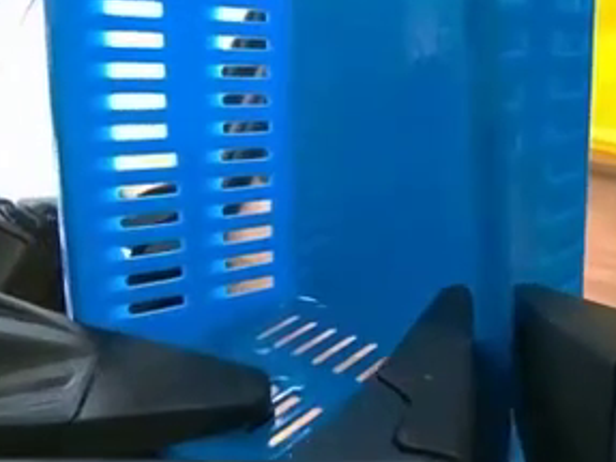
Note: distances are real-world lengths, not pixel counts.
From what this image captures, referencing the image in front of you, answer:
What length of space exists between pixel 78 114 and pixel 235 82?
4.3cm

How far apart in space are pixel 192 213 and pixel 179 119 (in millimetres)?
25

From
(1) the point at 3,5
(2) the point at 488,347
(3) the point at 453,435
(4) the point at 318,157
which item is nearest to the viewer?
(3) the point at 453,435

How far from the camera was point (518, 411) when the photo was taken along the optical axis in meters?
0.088

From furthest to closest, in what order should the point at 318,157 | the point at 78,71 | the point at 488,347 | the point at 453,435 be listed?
the point at 318,157
the point at 78,71
the point at 488,347
the point at 453,435

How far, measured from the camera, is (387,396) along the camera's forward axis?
0.071 meters

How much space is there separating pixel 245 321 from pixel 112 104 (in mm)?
67

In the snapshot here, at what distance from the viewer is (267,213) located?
0.668 ft

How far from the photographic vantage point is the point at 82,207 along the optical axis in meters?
0.175

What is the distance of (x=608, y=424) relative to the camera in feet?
0.201

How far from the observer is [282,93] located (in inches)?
7.95

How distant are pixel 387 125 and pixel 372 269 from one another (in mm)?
38

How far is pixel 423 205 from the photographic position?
175 mm

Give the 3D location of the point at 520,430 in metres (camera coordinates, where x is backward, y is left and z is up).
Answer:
(-0.090, -0.028, -0.027)

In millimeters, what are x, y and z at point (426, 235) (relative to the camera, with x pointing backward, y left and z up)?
(-175, -30, -1)

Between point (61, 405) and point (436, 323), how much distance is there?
89 millimetres

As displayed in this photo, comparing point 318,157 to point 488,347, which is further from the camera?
point 318,157

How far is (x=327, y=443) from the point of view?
6.3 centimetres

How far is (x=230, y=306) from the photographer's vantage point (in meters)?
0.199

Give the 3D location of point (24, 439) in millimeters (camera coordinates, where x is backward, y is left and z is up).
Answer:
(-145, 53, -39)

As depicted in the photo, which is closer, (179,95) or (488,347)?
(488,347)

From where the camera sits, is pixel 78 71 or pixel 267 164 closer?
pixel 78 71
